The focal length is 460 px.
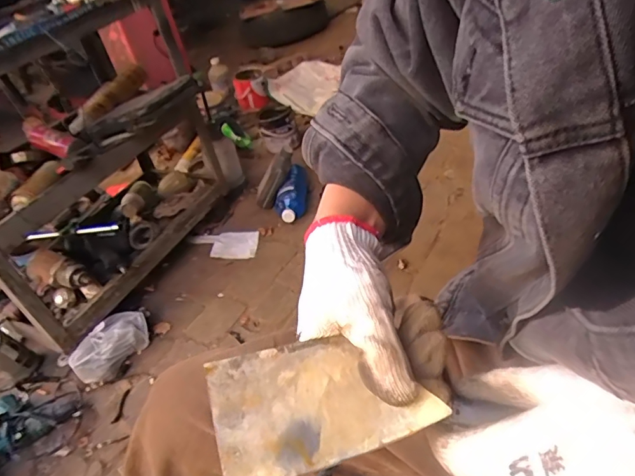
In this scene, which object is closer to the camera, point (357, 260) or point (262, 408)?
point (262, 408)

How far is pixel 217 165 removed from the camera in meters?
1.447

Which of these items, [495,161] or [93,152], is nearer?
[495,161]

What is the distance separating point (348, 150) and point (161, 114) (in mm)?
805

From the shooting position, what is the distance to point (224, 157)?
1511 millimetres

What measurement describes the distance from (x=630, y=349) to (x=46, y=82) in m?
1.562

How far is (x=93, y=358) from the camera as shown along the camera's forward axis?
1.022m

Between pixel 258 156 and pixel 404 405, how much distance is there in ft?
5.665

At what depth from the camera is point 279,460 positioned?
23.3 cm

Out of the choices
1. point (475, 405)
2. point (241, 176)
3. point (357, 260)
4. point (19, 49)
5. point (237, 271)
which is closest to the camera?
point (475, 405)

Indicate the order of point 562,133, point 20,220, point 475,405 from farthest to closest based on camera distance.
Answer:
point 20,220, point 475,405, point 562,133

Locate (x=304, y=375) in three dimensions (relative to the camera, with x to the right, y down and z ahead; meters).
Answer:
(-0.008, 0.080, 0.270)

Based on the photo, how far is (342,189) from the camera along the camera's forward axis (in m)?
0.362

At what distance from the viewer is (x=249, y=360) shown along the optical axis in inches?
10.63

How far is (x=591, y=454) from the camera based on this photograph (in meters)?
0.194

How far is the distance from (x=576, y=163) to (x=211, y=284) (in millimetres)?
1173

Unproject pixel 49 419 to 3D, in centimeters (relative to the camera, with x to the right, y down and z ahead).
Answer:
(-56.9, 38.5, 96.9)

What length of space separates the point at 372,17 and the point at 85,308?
0.977 meters

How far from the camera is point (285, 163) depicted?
1.447 metres

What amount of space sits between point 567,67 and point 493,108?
5.4 cm

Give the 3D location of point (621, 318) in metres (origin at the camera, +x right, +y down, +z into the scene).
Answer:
(0.106, 0.028, 0.163)

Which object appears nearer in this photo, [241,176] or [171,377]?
[171,377]

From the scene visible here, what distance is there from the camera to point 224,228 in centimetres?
146.6
